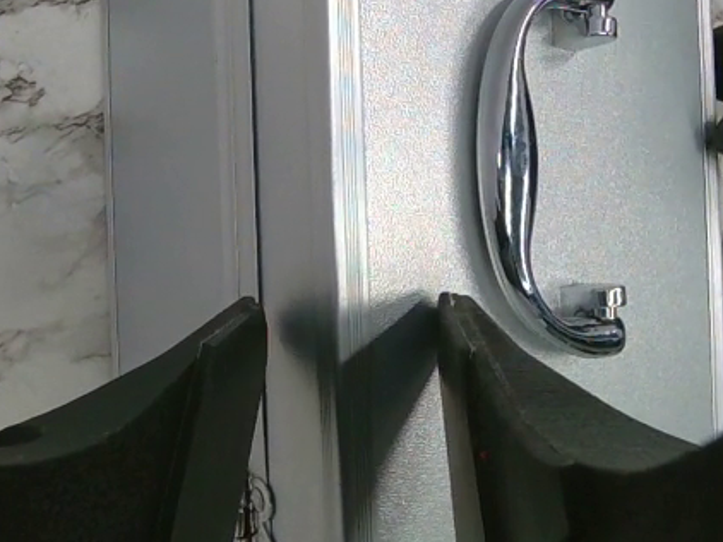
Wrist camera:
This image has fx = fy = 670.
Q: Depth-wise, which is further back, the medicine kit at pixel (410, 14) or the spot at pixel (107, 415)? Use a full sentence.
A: Of the medicine kit at pixel (410, 14) and the spot at pixel (107, 415), the one sitting further away is the medicine kit at pixel (410, 14).
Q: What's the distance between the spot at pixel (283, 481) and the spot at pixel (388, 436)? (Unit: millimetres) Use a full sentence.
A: Taking depth into account, the spot at pixel (283, 481) and the spot at pixel (388, 436) are 26 mm apart.
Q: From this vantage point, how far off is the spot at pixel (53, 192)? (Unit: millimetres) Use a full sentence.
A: In this image, the depth of the spot at pixel (53, 192) is roughly 248 mm.
